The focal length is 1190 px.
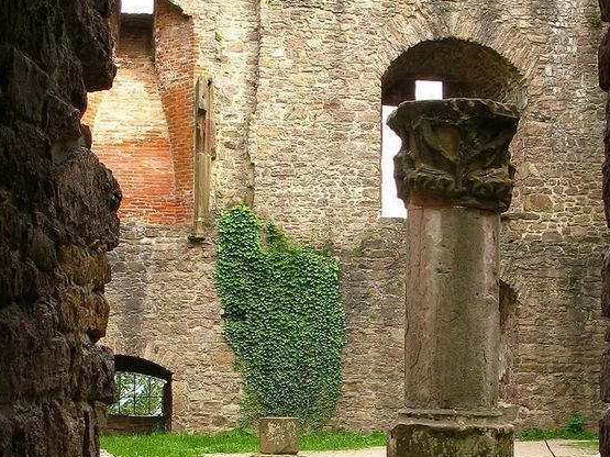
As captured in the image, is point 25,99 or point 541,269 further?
point 541,269

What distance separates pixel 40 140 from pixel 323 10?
1675 centimetres

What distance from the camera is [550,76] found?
20593mm

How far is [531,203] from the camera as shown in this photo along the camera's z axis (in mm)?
20430

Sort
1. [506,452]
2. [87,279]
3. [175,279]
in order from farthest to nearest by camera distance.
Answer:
[175,279] → [506,452] → [87,279]

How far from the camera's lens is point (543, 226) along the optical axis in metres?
20.4

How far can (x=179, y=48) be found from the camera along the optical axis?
20.1 metres

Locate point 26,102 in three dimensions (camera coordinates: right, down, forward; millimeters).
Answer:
(-864, -391, 3778)

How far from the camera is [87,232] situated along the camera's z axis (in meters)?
4.47

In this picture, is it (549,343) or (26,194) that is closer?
(26,194)

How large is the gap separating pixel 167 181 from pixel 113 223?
15.5 metres

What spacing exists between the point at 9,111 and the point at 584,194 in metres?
17.9

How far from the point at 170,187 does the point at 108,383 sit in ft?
51.5

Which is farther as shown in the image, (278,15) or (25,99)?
(278,15)

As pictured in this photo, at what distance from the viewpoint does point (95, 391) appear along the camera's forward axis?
453cm

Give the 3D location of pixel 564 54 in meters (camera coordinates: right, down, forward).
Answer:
(4.54, -3.06, 20.68)

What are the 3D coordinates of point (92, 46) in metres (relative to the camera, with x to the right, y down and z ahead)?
(-0.80, -0.68, 4.55)

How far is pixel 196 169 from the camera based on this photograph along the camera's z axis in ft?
64.2

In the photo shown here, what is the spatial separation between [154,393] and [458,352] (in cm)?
1655

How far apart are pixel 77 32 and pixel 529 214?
16.7 meters

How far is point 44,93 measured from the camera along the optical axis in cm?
396

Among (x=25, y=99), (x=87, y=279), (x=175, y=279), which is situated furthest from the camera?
(x=175, y=279)

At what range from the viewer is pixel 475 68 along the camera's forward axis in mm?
21410
